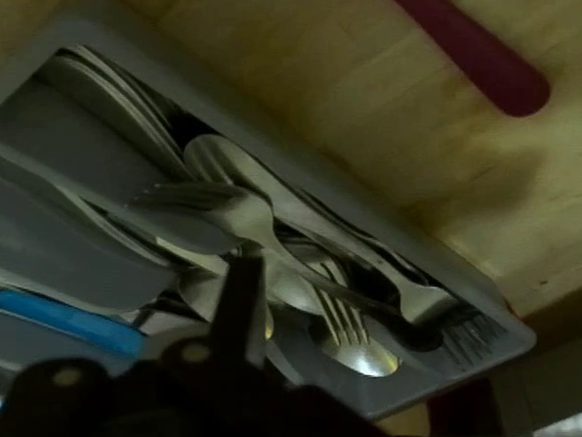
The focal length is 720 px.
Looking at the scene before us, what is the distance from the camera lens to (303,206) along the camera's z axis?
0.301 meters

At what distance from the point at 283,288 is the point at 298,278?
0.014 meters

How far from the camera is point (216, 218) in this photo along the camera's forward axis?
0.297m

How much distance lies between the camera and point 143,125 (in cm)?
27.1

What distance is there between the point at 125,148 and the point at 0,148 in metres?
0.050

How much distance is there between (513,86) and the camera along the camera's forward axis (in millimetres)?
291

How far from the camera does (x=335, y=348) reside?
0.403 metres

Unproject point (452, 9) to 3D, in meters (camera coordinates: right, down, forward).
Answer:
(0.060, -0.077, 0.261)

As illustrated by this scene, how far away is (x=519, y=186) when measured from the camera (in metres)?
0.351

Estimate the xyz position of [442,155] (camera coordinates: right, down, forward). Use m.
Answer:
(0.070, -0.029, 0.328)

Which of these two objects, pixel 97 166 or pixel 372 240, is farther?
pixel 372 240

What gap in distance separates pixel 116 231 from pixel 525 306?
10.19 inches

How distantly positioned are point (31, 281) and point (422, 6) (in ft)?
0.629

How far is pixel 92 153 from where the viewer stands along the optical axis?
0.877 feet

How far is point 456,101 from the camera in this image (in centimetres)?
30.1

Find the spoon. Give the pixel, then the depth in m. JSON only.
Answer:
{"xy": [460, 39], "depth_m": 0.271}

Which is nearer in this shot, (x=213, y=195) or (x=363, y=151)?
(x=213, y=195)

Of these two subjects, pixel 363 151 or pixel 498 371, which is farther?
pixel 498 371
